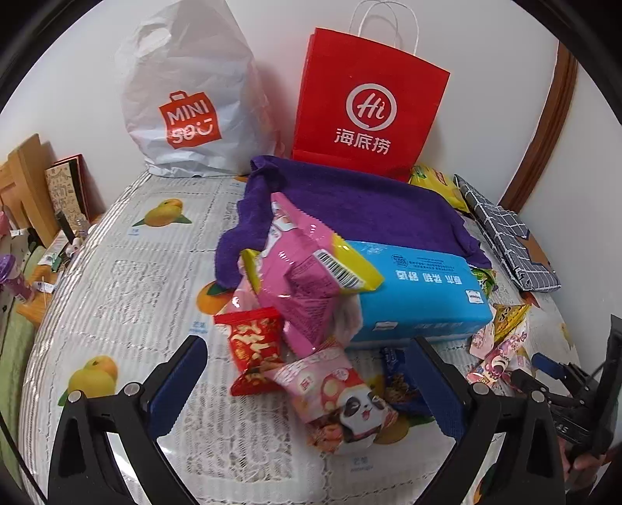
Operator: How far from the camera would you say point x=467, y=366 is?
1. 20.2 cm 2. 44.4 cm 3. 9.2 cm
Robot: 1.
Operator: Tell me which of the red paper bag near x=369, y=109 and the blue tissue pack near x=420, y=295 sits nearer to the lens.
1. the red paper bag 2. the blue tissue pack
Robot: 2.
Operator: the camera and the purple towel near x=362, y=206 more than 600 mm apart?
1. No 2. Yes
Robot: 1.
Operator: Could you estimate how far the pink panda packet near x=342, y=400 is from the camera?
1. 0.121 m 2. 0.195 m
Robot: 1.
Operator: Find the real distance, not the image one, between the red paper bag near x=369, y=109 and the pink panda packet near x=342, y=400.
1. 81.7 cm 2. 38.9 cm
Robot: 2.
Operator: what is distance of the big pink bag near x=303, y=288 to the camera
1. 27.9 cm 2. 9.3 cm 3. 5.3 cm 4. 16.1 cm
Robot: 4.
